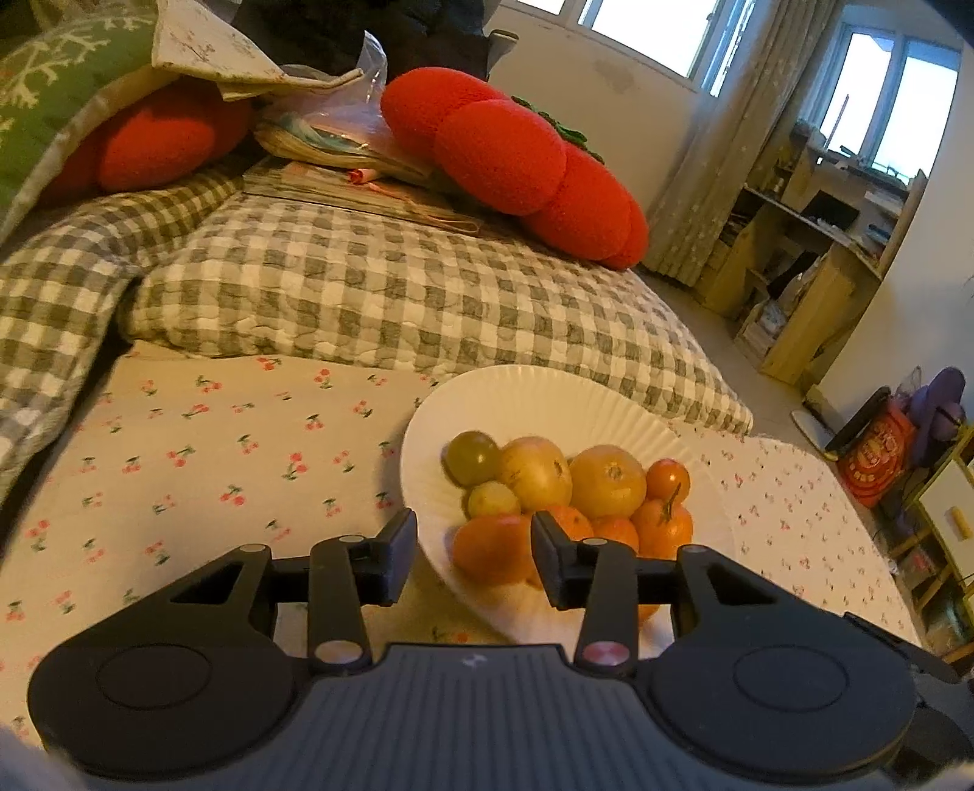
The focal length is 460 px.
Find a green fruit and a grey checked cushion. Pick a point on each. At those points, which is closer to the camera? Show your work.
Green fruit: pixel (472, 460), depth ≈ 22.7 cm
Grey checked cushion: pixel (272, 275), depth ≈ 28.0 cm
Compare the depths: 22.7 < 28.0
Closer to the camera: green fruit
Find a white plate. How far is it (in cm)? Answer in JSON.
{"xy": [509, 402], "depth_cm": 29.2}
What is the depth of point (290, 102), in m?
0.402
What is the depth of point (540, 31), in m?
1.523
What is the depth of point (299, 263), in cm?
29.1
